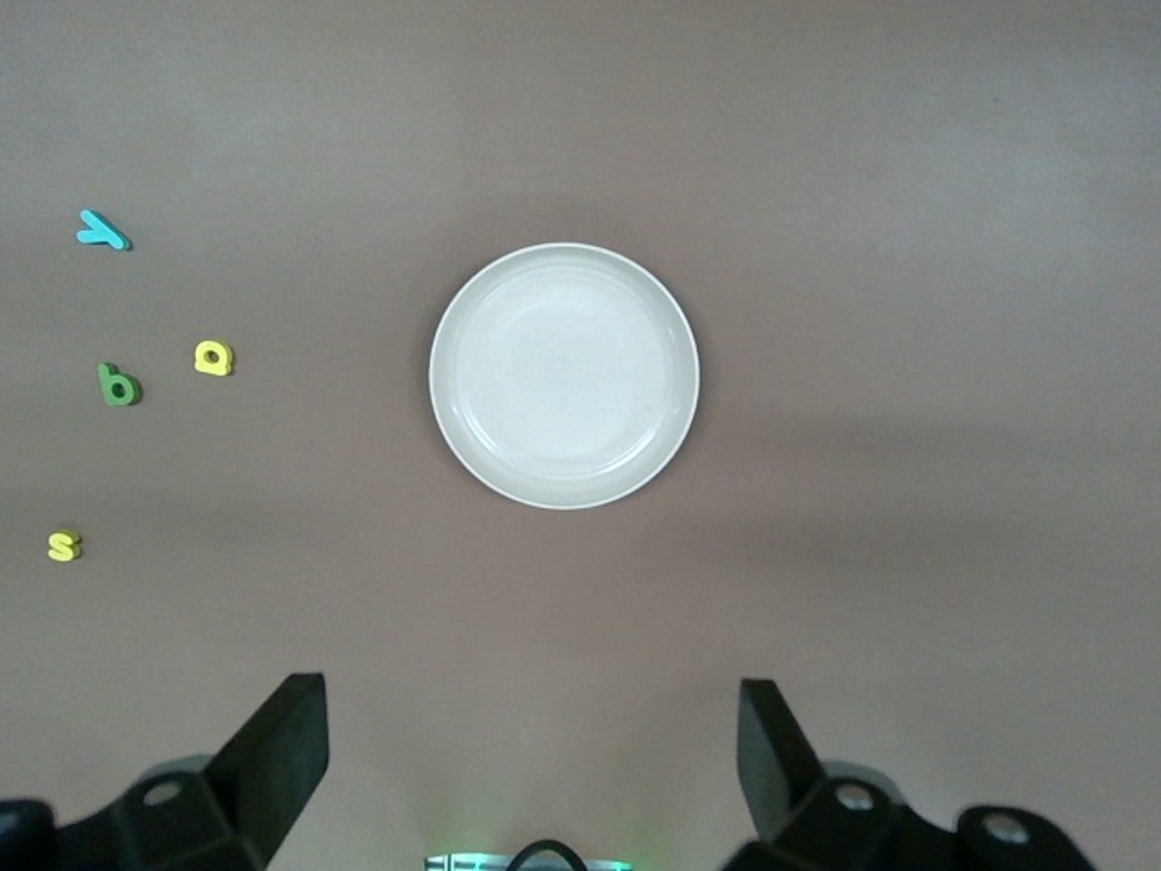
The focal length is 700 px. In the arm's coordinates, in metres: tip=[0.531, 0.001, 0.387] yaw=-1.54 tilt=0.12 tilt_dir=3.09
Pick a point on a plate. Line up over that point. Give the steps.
Plate: at (563, 376)
Going straight down, the gripper lands at: (570, 400)
Gap right in the image ≈ -0.005 m
Gap up in the image ≈ 0.019 m
Image right, in the arm's axes = (cos(yaw), sin(yaw)) = (cos(-1.54), sin(-1.54)) = (0.031, -1.000)
Image up, in the arm's axes = (-sin(yaw), cos(yaw)) = (1.000, 0.031)
Move = gap right × image right + gap up × image up = -0.005 × (0.031, -1.000) + 0.019 × (1.000, 0.031) = (0.019, 0.006) m
Target = tip + move = (0.531, 0.001) + (0.019, 0.006) = (0.550, 0.007) m
Length of the move = √(0.019² + 0.006²) = 0.01992 m
Lined up before moving (within 0.02 m)? 0.01992 < 0.02, so yes
